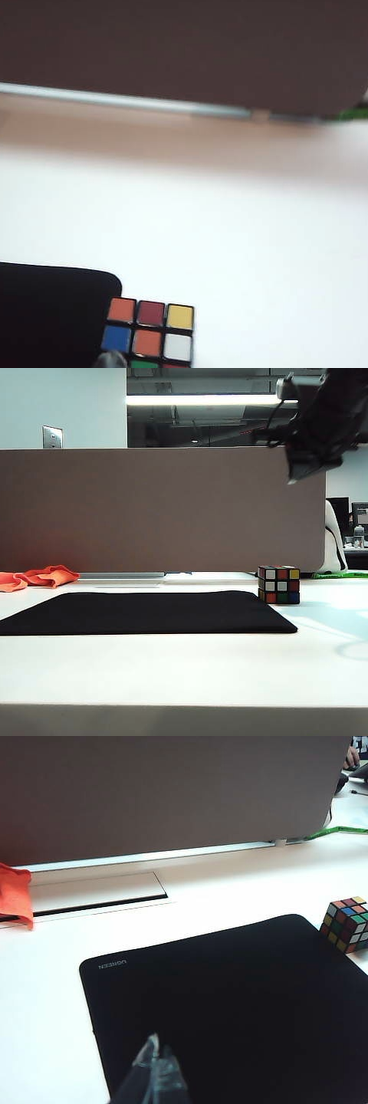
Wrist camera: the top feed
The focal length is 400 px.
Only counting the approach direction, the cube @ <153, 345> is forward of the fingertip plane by 99 millimeters.
